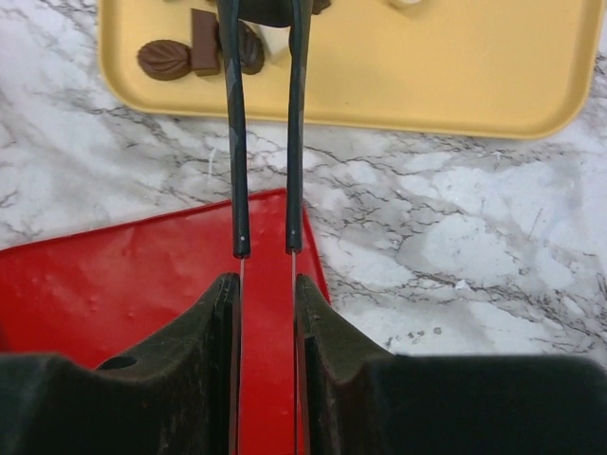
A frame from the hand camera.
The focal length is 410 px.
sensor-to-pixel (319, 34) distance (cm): 26.4
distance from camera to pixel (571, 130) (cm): 27.7
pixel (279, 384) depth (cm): 30.1
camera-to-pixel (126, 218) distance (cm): 28.6
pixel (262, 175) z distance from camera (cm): 28.1
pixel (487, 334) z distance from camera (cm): 30.0
